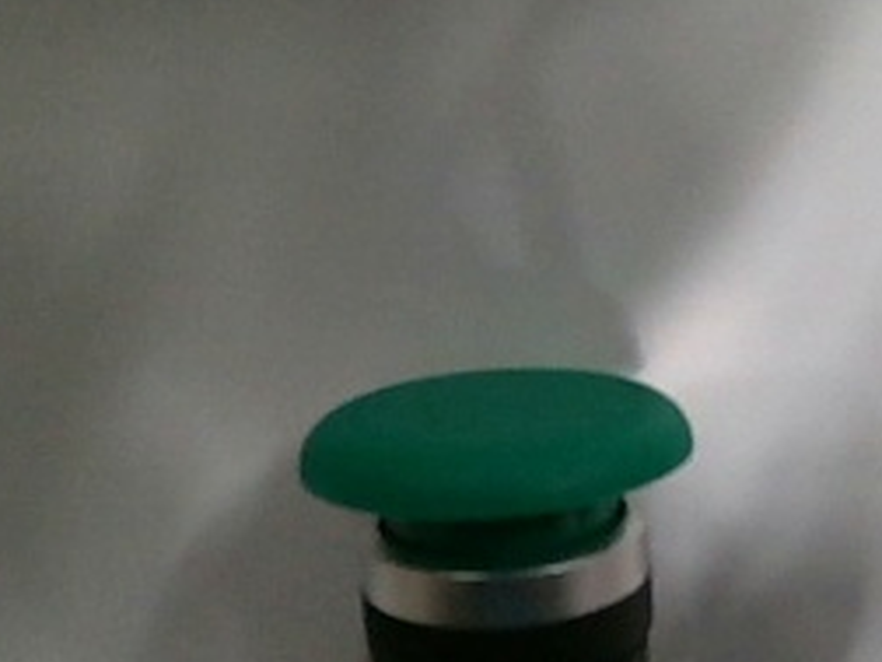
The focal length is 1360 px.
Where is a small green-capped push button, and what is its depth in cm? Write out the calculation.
Position in the image: (488, 467)
Edge pixels: (302, 469), (673, 469)
Apparent size = 673 - 302 = 371 px
Real size ≈ 3.6 cm
Distance from the camera = focal length × real size / apparent size = 1360 × 3.6 / 371 = 13.2 cm
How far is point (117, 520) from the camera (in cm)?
15.8
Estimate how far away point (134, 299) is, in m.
0.153
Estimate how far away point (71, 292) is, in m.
0.152
